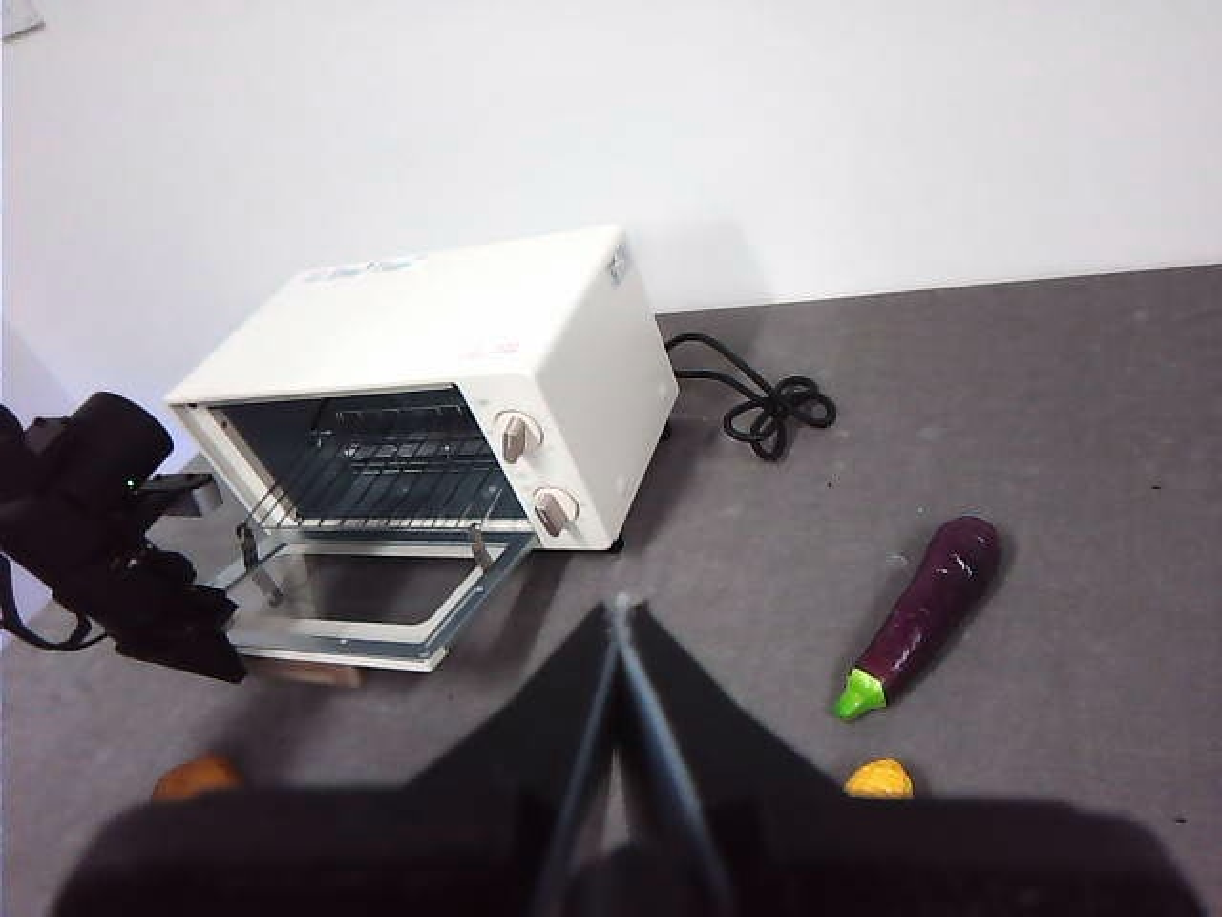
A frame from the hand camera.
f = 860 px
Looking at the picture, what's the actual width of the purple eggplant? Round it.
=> 3 cm.
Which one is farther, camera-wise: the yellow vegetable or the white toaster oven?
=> The white toaster oven.
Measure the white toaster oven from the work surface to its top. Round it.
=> 20 cm.
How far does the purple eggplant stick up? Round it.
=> 4 cm.
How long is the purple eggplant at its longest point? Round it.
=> 15 cm.
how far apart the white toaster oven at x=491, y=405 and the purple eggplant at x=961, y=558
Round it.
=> 33 cm.
